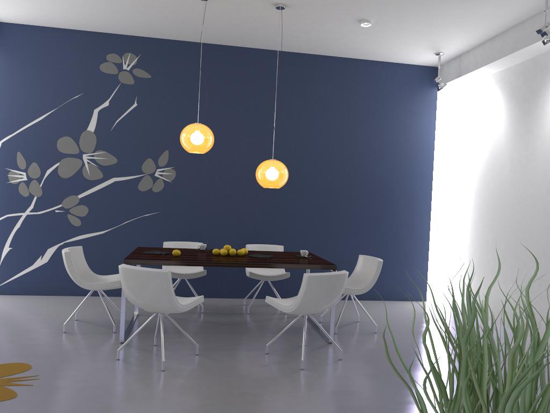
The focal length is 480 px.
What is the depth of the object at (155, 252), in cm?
494.4
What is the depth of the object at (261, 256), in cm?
509.4
